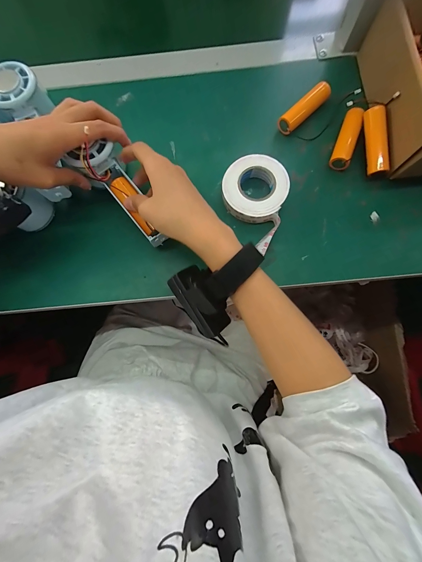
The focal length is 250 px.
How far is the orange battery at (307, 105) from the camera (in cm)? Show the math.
Endpoints: (279, 130), (329, 85)
Actual size ~ 8.4 cm
Apparent size = sqrt((329 - 279)**2 + (130 - 85)**2) = 67 px
Distance = focal length * actual size / apparent size = 250 * 8.4 / 67 = 31.3 cm
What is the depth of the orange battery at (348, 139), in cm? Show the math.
Endpoints: (358, 107), (336, 170)
Actual size ~ 8.0 cm
Apparent size = sqrt((358 - 336)**2 + (170 - 107)**2) = 67 px
Distance = focal length * actual size / apparent size = 250 * 8.0 / 67 = 29.9 cm
